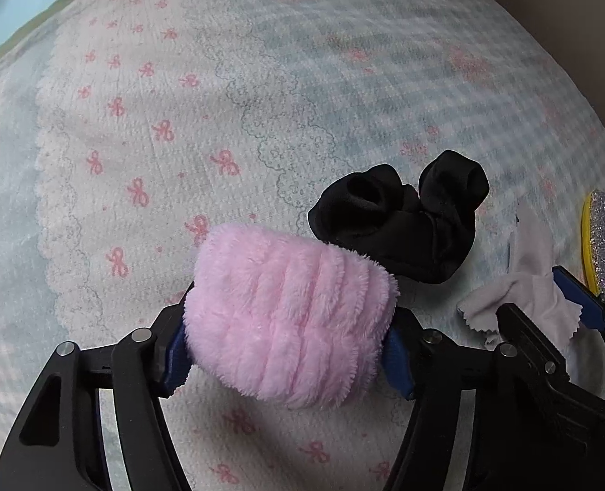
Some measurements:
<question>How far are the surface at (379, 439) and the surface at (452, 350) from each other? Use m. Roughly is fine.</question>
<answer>0.06</answer>
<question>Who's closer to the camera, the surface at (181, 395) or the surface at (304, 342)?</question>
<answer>surface at (304, 342)</answer>
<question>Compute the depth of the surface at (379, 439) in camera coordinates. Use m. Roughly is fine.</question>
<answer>0.10</answer>
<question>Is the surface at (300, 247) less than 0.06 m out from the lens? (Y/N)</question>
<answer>N.</answer>
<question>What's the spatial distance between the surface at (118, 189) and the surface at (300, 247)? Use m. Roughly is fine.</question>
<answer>0.10</answer>
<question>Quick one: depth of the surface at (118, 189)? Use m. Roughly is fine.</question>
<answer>0.11</answer>
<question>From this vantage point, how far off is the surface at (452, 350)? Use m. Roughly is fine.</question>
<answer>0.07</answer>
